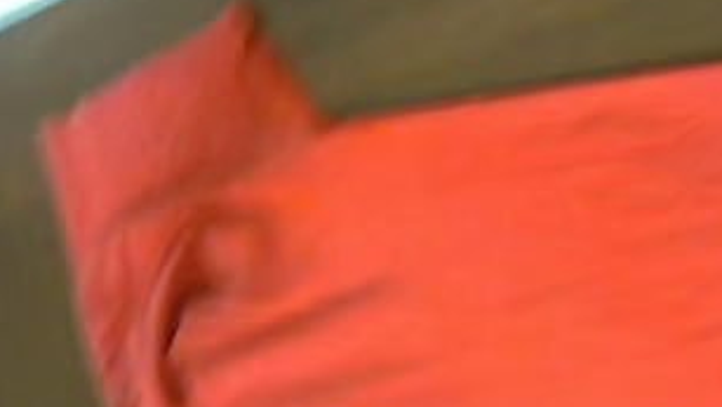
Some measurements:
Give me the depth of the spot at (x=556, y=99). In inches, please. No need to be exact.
Approximately 15 inches.
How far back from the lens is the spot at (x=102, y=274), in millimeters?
566 millimeters.
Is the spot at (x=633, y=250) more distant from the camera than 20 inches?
No.
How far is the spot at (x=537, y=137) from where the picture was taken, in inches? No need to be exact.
The spot at (x=537, y=137) sits about 15 inches away.
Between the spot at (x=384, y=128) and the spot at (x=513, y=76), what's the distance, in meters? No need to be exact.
My estimate is 0.08 meters.
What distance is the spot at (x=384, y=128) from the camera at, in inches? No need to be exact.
Roughly 18 inches from the viewpoint.
